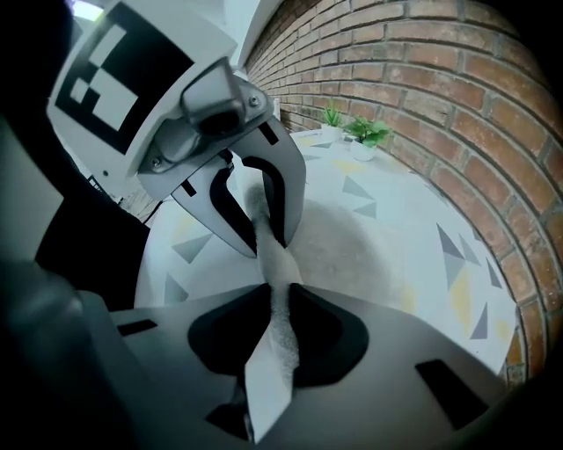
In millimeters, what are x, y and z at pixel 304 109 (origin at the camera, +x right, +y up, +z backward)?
(112, 581, -559)

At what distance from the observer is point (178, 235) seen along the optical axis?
18.8cm

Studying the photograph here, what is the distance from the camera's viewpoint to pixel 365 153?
0.813ft

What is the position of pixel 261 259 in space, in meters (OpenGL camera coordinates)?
(-0.020, -0.034, -0.119)

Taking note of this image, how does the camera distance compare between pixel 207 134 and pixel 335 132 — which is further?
pixel 335 132

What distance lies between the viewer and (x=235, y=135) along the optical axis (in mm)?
86

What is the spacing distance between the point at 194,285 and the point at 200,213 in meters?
0.096

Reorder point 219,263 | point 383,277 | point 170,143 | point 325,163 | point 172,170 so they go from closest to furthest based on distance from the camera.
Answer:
point 170,143
point 172,170
point 383,277
point 219,263
point 325,163

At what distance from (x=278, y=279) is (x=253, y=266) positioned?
0.048m

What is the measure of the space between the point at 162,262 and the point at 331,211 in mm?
268

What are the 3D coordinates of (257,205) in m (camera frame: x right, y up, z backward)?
(-0.030, 0.020, -0.155)

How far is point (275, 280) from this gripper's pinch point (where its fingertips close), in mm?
3

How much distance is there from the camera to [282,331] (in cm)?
7.8

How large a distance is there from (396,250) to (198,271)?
25.2 cm

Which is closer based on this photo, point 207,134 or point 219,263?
point 207,134

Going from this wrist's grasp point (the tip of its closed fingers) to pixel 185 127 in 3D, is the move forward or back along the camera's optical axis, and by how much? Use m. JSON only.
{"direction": "back", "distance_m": 0.045}

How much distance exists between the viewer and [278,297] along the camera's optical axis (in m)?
0.097

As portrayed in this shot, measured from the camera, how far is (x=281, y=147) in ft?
0.328

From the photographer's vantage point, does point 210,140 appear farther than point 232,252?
No

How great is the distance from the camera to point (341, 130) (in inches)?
13.03

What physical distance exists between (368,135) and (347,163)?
0.078 metres

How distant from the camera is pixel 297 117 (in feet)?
2.165

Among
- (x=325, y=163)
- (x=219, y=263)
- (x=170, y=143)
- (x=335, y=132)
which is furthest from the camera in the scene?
(x=335, y=132)

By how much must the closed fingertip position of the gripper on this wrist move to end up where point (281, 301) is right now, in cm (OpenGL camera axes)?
(0.5, -0.8, 1.2)

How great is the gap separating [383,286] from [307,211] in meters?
0.136

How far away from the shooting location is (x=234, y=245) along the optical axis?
126mm

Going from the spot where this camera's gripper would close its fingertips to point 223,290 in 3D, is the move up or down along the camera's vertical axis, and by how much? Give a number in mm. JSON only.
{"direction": "down", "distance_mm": 23}
